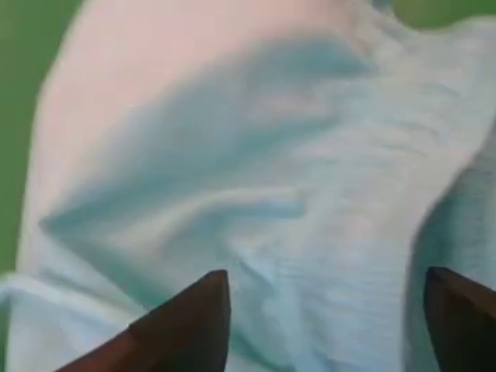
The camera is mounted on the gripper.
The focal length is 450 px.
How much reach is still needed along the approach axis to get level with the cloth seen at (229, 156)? Roughly 0.10 m.
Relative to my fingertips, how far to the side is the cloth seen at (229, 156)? Left: 0.03 m.
